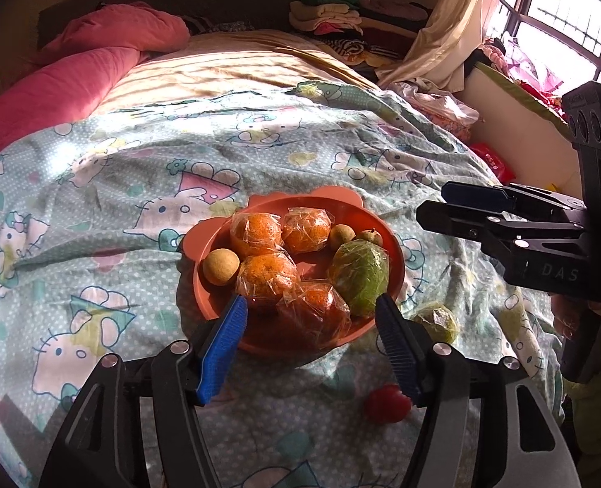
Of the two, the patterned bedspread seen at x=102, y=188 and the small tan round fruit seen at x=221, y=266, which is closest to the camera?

The small tan round fruit.

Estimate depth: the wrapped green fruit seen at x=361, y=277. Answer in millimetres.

157 millimetres.

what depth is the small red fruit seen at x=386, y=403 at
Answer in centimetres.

13.2 centimetres.

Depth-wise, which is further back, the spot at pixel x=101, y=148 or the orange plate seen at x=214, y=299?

The spot at pixel x=101, y=148.

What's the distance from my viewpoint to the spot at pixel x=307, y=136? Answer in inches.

12.7 inches.

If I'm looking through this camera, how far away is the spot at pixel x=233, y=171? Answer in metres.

0.232 metres.

